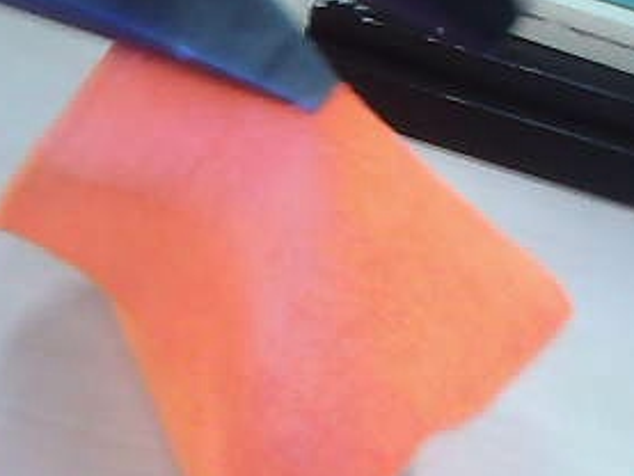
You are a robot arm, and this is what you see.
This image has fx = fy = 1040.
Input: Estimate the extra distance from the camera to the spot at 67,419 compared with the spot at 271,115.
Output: 116 mm
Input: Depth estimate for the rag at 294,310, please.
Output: 265 mm
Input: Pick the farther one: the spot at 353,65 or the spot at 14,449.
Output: the spot at 353,65
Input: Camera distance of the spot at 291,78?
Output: 232 mm
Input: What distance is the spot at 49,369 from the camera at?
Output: 370 mm
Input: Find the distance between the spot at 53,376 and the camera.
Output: 368 mm
